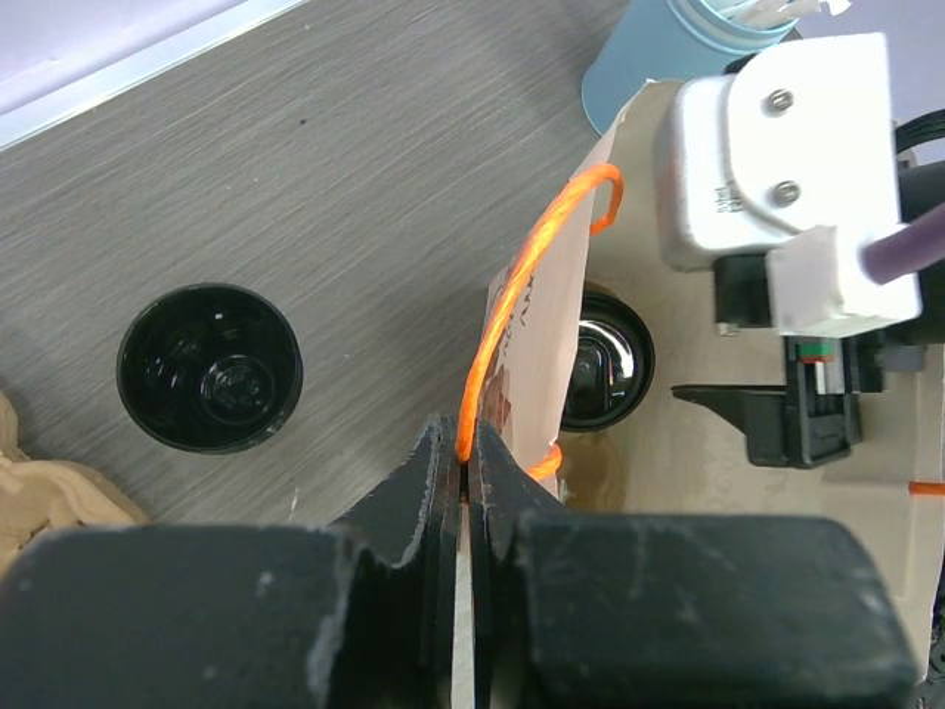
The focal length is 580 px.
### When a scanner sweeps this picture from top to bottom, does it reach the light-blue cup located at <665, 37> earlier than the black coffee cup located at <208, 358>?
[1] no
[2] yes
2

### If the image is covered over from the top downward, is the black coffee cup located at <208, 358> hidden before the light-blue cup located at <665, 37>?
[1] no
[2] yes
1

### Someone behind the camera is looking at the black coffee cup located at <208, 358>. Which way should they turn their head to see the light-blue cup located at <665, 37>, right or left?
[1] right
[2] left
1

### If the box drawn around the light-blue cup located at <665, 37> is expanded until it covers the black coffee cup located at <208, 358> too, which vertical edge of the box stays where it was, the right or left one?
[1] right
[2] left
1

